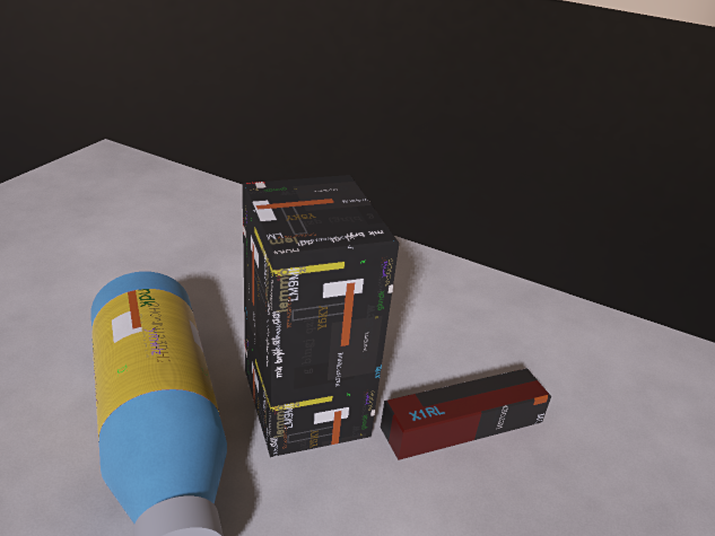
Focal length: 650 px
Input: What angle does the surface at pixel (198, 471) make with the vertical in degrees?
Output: 46
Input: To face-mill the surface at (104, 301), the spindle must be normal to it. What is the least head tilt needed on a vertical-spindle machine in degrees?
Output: 43
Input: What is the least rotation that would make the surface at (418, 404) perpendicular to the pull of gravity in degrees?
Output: 0
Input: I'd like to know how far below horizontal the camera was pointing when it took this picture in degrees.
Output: 34
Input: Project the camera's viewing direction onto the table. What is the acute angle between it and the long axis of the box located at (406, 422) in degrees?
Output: 65
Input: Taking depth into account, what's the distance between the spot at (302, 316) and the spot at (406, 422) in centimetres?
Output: 8
